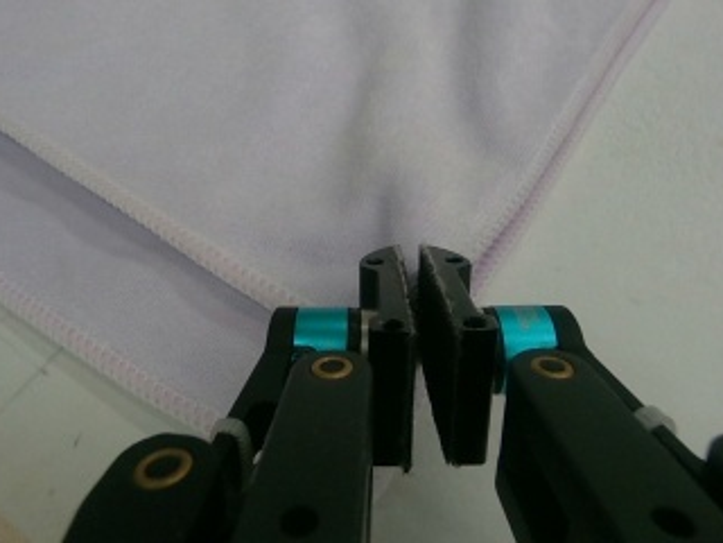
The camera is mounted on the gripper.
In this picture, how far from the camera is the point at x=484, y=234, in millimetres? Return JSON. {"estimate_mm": 140}
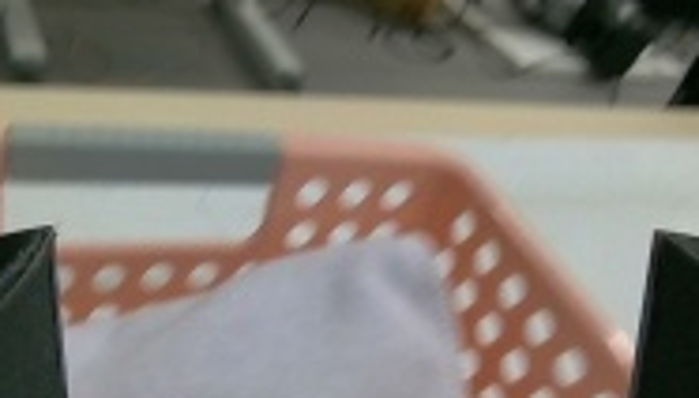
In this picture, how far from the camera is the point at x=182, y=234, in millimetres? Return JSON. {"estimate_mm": 341}
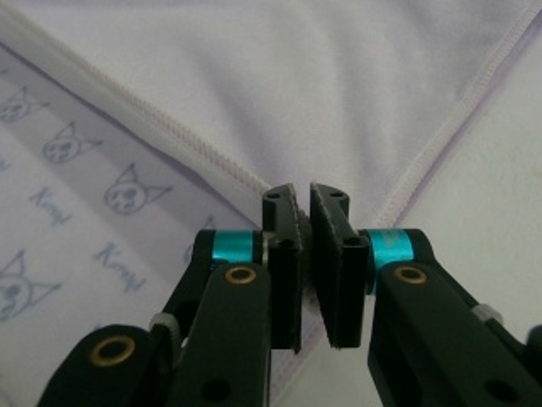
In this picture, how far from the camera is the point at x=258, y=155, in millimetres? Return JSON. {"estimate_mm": 167}
